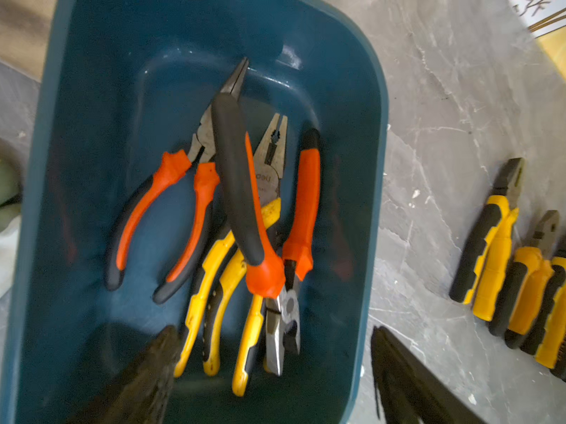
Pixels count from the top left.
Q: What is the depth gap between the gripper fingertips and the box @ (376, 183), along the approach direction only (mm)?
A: Estimated 68 mm.
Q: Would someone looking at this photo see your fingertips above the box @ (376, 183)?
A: No.
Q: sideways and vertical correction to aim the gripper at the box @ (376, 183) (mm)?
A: Correction is 62 mm right and 35 mm up.
